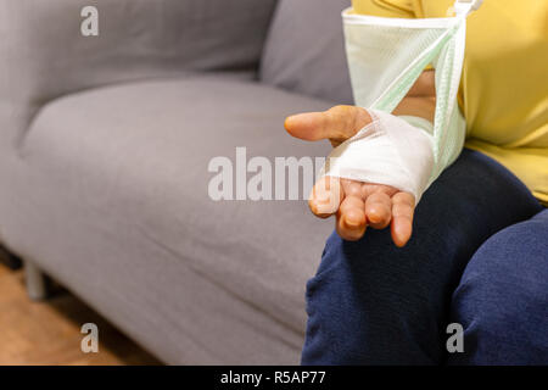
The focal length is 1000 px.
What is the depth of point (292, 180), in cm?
140.6
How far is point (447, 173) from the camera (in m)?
1.20
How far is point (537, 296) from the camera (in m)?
1.01
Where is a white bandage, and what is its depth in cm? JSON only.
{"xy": [386, 154], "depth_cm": 104.7}
